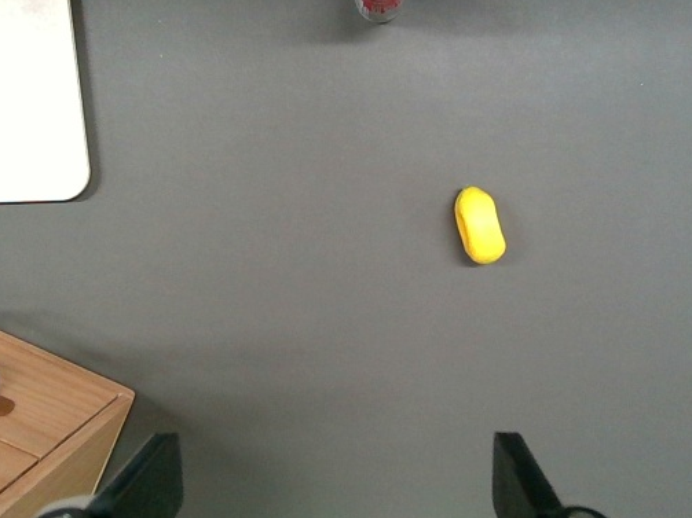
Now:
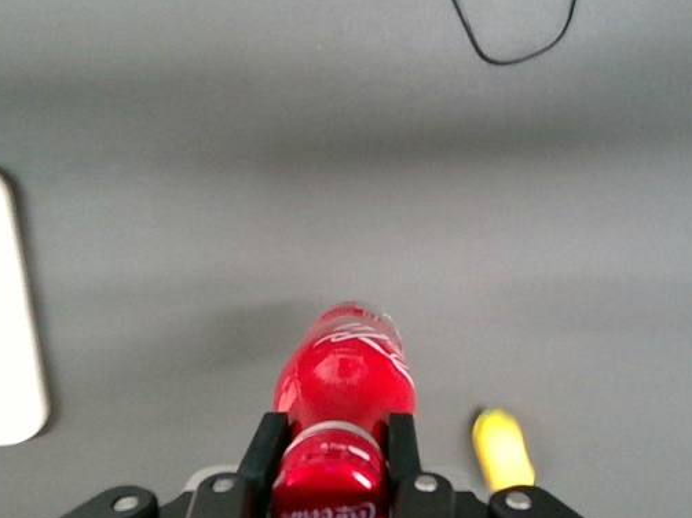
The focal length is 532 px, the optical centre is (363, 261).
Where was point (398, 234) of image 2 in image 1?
[391, 26]
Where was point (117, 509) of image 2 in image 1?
on the gripper
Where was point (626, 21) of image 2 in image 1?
out of view
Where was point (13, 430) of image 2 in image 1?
[57, 190]
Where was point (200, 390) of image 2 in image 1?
[216, 161]
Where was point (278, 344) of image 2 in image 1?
[285, 121]
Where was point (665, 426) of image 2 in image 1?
[621, 217]
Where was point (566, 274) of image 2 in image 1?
[536, 69]
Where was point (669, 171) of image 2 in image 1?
out of view
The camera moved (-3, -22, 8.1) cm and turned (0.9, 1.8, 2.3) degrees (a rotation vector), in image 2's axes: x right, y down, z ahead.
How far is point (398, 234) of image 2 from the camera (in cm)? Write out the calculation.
In image 1: (391, 26)
Lens distortion: small
Corrected for the turn = (391, 26) rotated by (-0.9, -1.8, -2.3) degrees = (365, 36)
Shift in y = 36 - 234 = -198 px
Pixels from centre = 36 - 261 = -225 px
Depth = (focal length · move down - pixels from centre · move ahead) / shift = (532 · (-22) - (-225) · 8.1) / (-198) = (-11704 - (-1822.5)) / (-198) = -9881.5 / (-198) = 49.9 cm
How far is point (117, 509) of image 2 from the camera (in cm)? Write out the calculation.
In image 1: it moves with the camera, so can't triangulate
Depth ≈ 10.3 cm
